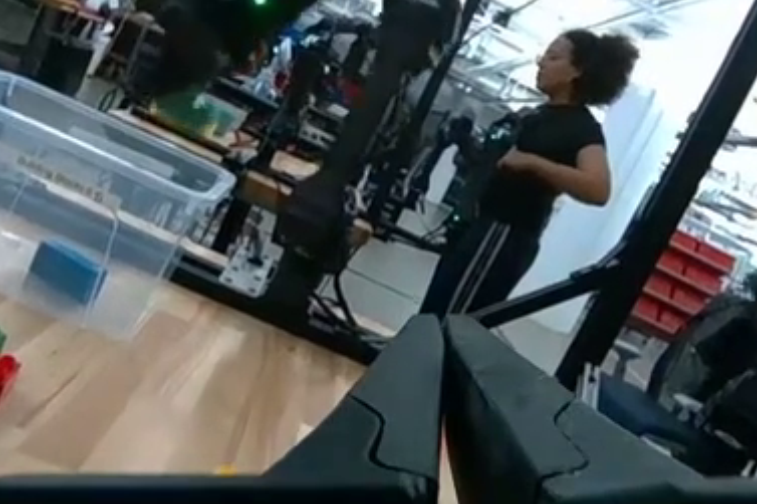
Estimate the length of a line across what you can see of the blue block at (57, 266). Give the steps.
True size ≈ 5.8 cm
Endpoints: (34, 255), (99, 287)
Size in pixels = √((99 − 34)² + (287 − 255)²) = 72 px
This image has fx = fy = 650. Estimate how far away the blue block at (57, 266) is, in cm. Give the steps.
Depth = focal length × true size / size in pixels = 650 × 5.8 / 72 = 52.4 cm
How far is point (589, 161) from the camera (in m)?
2.134
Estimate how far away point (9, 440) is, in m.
0.387
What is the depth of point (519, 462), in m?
0.065
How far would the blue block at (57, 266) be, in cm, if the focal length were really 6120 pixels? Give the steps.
Depth = focal length × true size / size in pixels = 6120 × 5.8 / 72 = 493.0 cm
